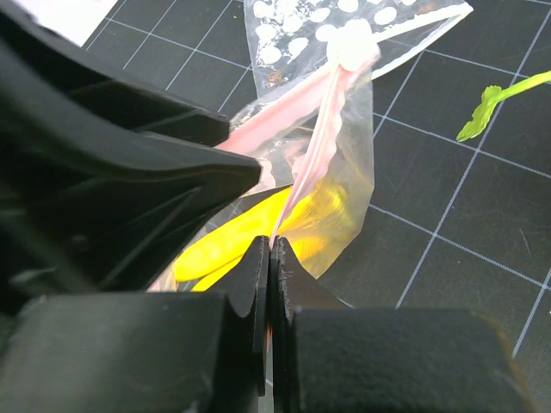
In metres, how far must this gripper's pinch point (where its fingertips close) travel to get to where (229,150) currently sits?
0.05

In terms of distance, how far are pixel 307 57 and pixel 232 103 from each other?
121 millimetres

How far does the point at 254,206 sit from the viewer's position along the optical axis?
0.41 meters

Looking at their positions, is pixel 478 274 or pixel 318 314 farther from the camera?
pixel 478 274

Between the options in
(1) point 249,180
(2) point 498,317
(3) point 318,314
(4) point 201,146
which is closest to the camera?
(3) point 318,314

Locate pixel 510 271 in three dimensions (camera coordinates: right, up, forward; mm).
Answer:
(226, -63, 322)

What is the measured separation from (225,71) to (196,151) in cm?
42.4

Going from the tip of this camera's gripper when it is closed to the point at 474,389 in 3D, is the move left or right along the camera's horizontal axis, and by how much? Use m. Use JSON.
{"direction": "right", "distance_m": 0.020}

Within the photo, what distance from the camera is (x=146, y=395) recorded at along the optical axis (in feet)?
0.09

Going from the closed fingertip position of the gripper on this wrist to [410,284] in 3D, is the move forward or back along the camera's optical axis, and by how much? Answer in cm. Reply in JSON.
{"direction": "forward", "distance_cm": 19.2}

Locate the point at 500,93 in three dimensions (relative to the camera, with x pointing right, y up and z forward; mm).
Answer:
(146, 74, 218)

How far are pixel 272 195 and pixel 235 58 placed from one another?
0.23 meters

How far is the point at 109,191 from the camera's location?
90 mm

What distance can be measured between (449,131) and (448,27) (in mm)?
113

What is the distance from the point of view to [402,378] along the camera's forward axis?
30mm

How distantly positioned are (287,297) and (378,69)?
41.1 centimetres

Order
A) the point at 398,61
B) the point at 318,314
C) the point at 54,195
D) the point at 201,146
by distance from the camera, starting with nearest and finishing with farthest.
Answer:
the point at 318,314 → the point at 54,195 → the point at 201,146 → the point at 398,61

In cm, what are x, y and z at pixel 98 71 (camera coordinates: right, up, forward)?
(-5.3, 4.0, 10.0)

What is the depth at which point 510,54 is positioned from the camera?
1.289ft

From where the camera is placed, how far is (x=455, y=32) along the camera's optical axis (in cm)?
42.0

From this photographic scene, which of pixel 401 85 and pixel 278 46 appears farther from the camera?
pixel 278 46

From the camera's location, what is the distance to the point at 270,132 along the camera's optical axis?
159mm

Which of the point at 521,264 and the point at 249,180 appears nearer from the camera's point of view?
the point at 249,180

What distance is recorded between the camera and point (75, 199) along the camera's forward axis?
83 mm

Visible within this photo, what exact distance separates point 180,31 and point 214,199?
0.51 meters

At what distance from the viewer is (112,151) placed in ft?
0.24

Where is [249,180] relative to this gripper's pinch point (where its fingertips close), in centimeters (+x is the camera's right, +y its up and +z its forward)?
(-0.9, 2.9, -0.9)
